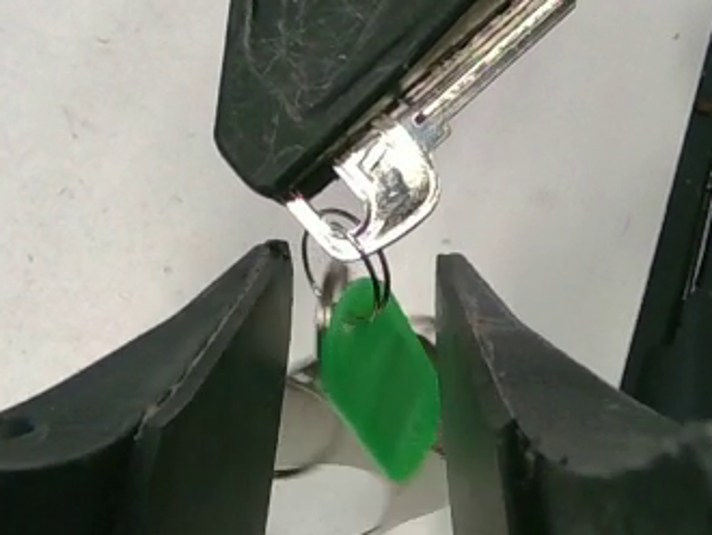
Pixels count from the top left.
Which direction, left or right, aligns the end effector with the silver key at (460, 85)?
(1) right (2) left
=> 1
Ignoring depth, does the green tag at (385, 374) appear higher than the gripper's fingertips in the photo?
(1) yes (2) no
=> 2
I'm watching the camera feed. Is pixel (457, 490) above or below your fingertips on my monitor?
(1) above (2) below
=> 2
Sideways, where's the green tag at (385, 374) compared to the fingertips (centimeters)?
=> 0.5 centimetres to the right
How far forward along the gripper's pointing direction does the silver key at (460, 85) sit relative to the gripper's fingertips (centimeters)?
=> 0.8 centimetres
